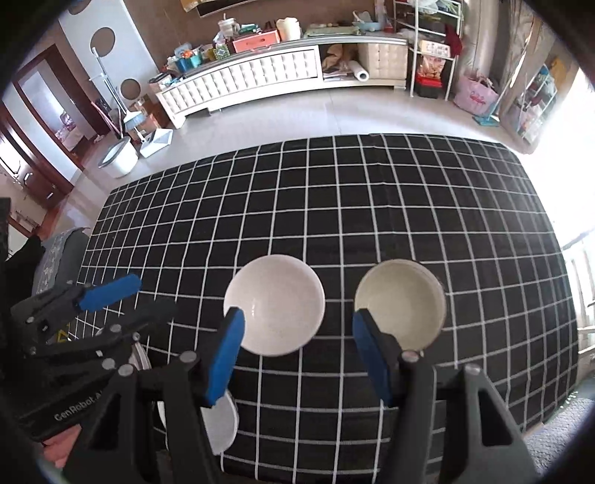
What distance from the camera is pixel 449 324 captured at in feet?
0.778

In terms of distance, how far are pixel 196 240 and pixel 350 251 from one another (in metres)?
0.249

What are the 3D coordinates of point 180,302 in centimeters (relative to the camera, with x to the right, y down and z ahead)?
(-18.4, 7.9, 31.4)

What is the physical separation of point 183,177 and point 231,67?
1.161 metres

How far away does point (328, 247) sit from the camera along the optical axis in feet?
1.024

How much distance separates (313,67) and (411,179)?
4.184ft

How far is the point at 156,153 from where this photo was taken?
1311mm

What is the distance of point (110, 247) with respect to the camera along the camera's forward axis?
402 millimetres

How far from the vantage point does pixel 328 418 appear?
0.714 ft

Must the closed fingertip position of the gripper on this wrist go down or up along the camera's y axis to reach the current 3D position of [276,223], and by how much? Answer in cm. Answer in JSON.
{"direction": "up", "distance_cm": 8.0}

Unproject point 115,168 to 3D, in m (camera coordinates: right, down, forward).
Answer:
(-1.346, -0.612, 1.179)

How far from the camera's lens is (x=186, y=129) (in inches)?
53.60

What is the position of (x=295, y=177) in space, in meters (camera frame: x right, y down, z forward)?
(-0.005, -0.128, 0.376)

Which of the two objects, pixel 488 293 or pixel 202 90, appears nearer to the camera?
pixel 488 293

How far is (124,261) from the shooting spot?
14.69 inches

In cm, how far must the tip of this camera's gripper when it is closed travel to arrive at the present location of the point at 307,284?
11.6

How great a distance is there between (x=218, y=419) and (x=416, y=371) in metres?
0.270

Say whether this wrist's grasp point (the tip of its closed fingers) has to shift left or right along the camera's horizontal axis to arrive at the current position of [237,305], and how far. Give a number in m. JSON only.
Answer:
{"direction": "left", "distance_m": 0.073}

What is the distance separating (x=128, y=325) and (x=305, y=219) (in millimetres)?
278

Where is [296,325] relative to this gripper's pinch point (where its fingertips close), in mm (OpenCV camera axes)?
(-4, 48, 125)

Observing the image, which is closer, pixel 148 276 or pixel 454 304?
pixel 454 304

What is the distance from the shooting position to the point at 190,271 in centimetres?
33.3

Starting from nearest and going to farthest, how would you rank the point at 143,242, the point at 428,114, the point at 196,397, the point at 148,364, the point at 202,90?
the point at 196,397, the point at 148,364, the point at 143,242, the point at 428,114, the point at 202,90

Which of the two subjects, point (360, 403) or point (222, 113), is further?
point (222, 113)

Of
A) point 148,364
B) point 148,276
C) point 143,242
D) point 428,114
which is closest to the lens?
point 148,364

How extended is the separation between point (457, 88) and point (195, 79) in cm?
176.9

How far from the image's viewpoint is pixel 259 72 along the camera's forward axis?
1087mm
